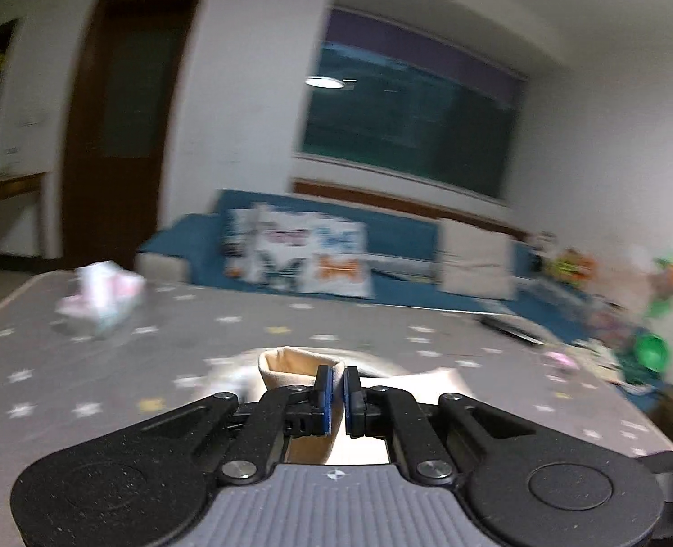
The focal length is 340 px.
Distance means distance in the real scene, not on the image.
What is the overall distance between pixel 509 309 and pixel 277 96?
6.255ft

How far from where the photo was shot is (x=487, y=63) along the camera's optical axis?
2.509 m

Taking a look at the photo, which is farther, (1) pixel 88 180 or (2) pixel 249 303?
(1) pixel 88 180

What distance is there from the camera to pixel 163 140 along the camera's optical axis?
1724mm

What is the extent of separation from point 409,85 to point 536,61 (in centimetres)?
127.0

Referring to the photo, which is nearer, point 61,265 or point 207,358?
point 207,358

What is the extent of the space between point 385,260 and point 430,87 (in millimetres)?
1735

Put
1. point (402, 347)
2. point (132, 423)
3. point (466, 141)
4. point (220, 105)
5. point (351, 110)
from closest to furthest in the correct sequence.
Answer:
point (132, 423) → point (402, 347) → point (220, 105) → point (351, 110) → point (466, 141)

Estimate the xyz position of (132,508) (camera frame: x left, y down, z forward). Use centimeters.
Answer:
(3.6, 4.0, 3.9)

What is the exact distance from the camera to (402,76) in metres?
2.463

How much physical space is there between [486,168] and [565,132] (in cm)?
89.1

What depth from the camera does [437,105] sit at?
2603 mm

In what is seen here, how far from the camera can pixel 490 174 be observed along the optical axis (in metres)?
2.888

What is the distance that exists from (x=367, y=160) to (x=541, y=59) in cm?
194.2

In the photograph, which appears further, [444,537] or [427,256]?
[427,256]

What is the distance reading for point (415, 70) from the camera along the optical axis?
2.456 m

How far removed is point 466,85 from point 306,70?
1659 mm

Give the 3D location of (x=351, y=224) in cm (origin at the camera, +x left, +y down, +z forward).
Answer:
(-8.3, -26.4, 181.2)

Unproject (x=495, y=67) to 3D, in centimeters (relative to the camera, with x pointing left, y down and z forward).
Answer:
(-153.2, -202.9, 253.2)

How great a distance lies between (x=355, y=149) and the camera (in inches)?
102.30

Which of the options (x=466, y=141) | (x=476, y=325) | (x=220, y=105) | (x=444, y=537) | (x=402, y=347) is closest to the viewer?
(x=444, y=537)

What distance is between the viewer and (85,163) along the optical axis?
1718mm

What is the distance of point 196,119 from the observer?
1.733 metres
